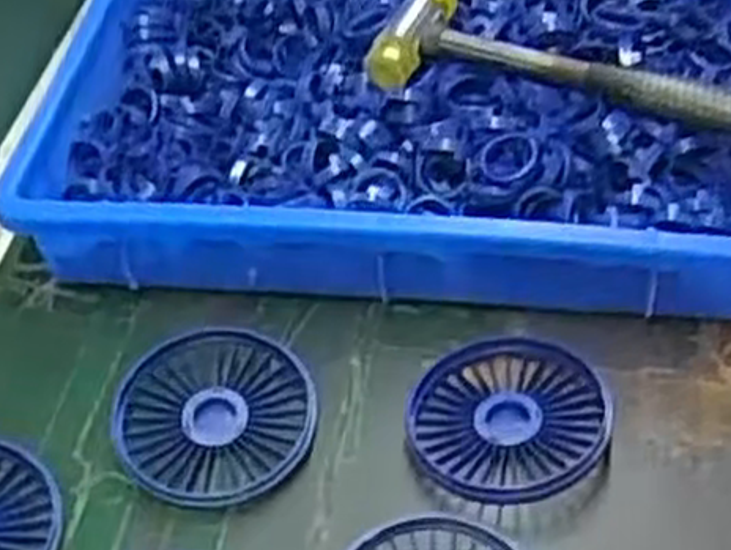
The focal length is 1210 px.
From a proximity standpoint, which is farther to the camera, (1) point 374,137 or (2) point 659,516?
(1) point 374,137

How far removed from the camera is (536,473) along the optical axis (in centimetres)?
51.1

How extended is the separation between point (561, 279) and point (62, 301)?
0.806 feet

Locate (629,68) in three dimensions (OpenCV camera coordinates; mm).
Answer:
(125, -98, 571)

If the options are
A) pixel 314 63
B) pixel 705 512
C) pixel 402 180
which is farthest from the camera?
pixel 314 63

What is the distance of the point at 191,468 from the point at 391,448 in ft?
0.29

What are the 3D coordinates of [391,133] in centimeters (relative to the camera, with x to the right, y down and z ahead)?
(1.3, -7.0, 59.6)

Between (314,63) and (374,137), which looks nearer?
(374,137)

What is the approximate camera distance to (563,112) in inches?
22.55

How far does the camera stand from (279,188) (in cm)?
58.4

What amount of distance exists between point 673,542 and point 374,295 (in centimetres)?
17.9

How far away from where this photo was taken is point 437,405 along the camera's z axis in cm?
54.2

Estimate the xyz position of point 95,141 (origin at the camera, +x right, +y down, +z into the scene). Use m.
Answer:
(-0.139, -0.069, 0.627)

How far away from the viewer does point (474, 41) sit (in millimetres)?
592

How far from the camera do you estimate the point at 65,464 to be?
0.54 metres

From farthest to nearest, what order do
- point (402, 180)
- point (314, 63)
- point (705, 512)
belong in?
1. point (314, 63)
2. point (402, 180)
3. point (705, 512)

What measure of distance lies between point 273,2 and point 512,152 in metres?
0.21

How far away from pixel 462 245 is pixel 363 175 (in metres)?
0.06

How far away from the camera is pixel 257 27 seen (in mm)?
686

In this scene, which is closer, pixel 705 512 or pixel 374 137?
pixel 705 512

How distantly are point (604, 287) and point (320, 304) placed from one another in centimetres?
13.6

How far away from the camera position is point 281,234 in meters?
0.55

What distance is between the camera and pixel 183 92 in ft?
2.15
